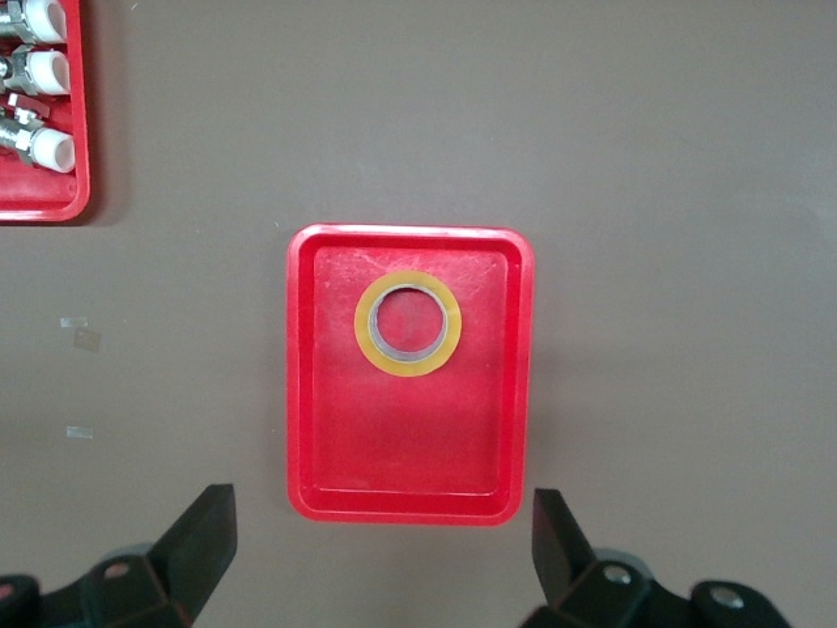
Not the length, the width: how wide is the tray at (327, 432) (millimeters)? 267 millimeters, roughly.
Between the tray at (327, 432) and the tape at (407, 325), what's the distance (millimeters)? They're about 157 millimeters apart.
